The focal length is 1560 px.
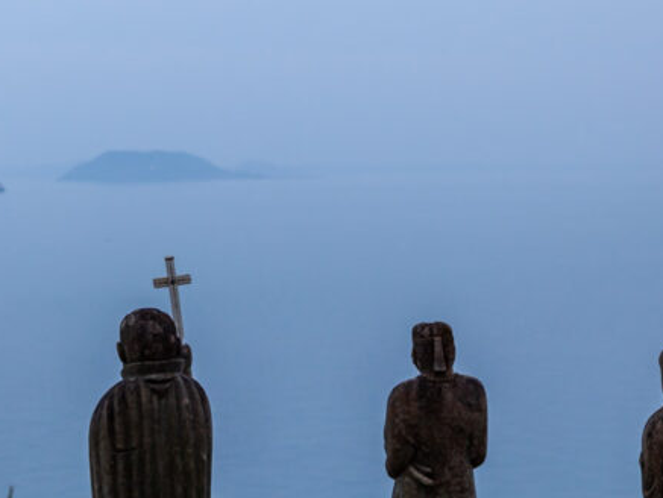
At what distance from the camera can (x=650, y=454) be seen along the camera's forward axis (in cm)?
877

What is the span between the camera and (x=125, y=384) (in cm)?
775

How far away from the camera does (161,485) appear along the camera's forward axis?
7.71 m

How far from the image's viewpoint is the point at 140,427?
303 inches

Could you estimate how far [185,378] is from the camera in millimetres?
7827

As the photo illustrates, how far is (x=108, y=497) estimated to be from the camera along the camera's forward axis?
7.76 meters

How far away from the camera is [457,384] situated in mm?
8453
